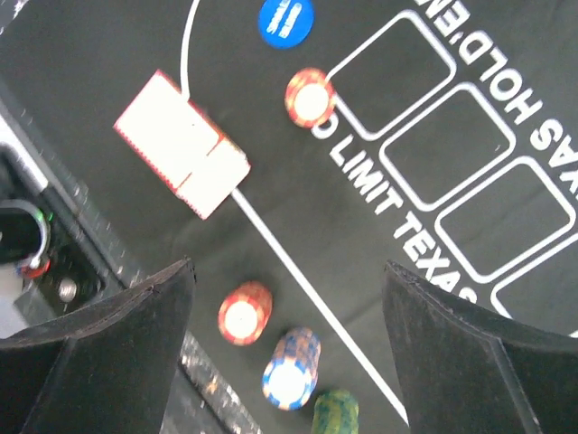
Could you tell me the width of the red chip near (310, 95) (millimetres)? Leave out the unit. 42
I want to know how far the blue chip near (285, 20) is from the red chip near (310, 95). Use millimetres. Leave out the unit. 75
